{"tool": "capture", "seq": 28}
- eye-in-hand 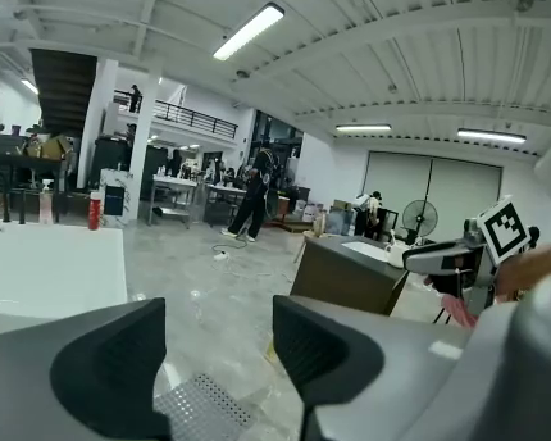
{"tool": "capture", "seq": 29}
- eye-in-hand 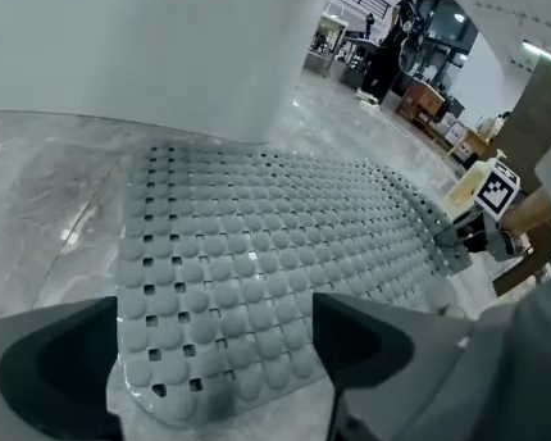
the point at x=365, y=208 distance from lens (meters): 0.39
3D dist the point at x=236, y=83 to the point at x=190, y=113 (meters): 0.10
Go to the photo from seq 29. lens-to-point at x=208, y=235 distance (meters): 0.21
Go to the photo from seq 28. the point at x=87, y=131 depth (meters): 1.89
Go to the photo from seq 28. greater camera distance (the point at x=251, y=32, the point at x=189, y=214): point at x=189, y=214
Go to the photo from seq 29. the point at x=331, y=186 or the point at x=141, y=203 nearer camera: point at x=141, y=203
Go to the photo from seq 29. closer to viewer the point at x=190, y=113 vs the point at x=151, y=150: point at x=151, y=150
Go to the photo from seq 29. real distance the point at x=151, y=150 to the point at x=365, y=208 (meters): 0.41
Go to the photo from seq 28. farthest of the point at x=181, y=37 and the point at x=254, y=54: point at x=254, y=54
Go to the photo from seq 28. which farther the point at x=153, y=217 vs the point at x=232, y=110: point at x=232, y=110
